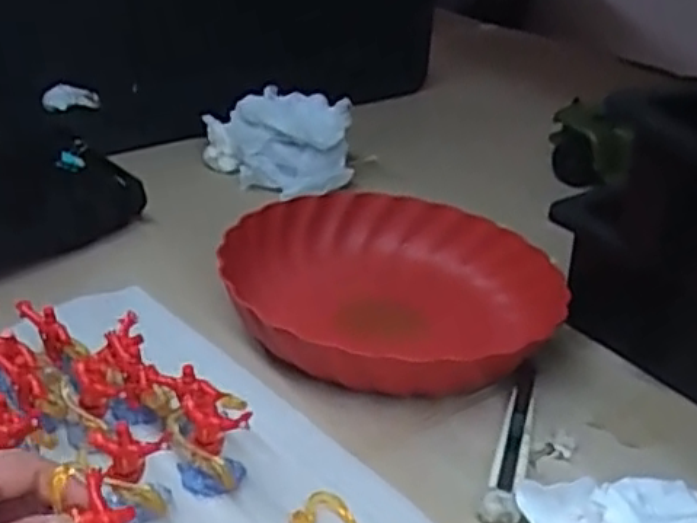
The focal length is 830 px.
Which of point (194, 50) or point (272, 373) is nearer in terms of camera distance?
point (272, 373)

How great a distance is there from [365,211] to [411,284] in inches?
3.07

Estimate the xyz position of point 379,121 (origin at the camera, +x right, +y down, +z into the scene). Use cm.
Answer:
(4.0, -18.2, 108.3)

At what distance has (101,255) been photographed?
0.68 metres

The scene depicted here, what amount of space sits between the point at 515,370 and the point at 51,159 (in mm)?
385

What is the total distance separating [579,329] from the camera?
61.0 centimetres

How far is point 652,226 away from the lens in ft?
1.79

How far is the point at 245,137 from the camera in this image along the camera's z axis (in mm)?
781

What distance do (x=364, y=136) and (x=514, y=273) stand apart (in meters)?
0.47

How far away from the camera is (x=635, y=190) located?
1.790ft

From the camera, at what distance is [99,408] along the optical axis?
18.55 inches

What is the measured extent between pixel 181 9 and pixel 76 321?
278 millimetres

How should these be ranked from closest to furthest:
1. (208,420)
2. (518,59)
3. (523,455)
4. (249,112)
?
(208,420) < (523,455) < (249,112) < (518,59)

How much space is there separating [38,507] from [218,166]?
0.49 m

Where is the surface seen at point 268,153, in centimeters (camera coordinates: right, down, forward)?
(-7.5, -10.1, 77.8)

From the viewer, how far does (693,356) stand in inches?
21.78

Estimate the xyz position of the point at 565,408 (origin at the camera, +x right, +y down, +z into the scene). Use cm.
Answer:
(13.8, 9.4, 53.9)

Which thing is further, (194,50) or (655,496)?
(194,50)

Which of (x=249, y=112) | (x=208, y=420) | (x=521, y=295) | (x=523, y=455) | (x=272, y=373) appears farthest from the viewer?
(x=249, y=112)

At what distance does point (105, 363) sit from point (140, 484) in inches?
3.61

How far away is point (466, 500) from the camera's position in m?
0.45

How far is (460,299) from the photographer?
66.5 cm

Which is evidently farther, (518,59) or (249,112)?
(518,59)
